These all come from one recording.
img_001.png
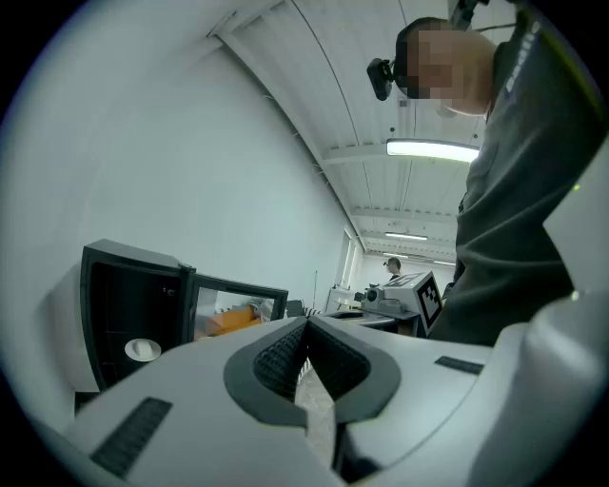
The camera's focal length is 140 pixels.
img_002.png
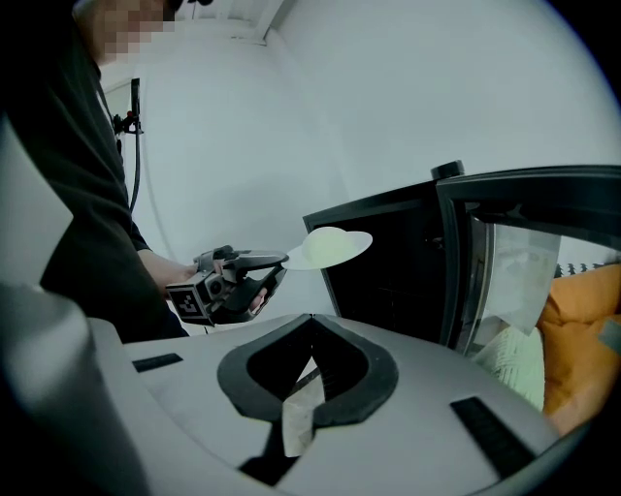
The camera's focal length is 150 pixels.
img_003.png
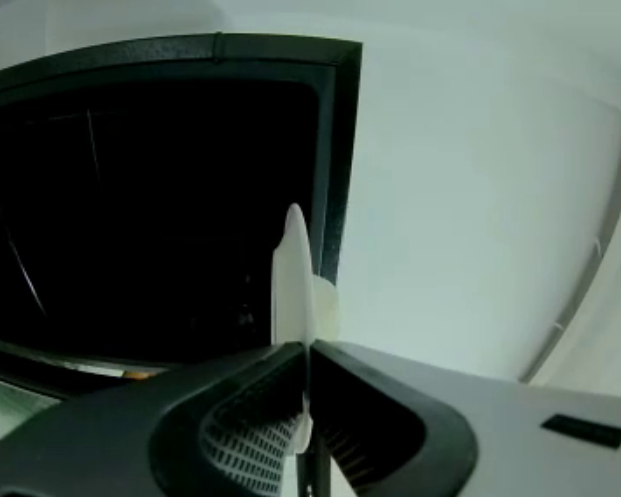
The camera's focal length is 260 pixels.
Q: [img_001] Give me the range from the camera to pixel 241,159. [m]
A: about 1.046 metres
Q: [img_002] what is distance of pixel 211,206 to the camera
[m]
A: about 0.569 metres
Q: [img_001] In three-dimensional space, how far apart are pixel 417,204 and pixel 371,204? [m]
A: about 0.909 metres
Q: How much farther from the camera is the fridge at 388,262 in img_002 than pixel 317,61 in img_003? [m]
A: 0.336 metres
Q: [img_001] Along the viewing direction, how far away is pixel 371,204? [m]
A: about 2.811 metres
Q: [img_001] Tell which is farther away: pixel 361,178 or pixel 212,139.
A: pixel 361,178
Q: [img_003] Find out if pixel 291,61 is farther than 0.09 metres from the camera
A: yes
